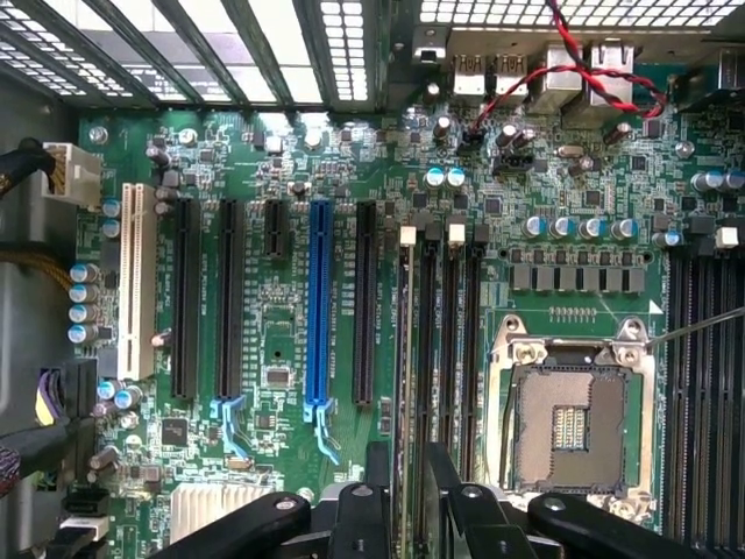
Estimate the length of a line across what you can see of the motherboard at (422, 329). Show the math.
True span ≈ 26.9 cm
Opposite edges: (71, 331), (665, 328)
Span in the image = √((665 - 71)² + (331 - 328)²) = 594 px
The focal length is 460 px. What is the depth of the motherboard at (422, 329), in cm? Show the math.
Distance = focal length × true span / span in the image = 460 × 26.9 / 594 = 20.8 cm
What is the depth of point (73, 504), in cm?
20.5
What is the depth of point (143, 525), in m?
0.212
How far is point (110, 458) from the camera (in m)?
0.207
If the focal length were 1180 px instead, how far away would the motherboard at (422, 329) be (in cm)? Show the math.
Distance = focal length × true span / span in the image = 1180 × 26.9 / 594 = 53.4 cm
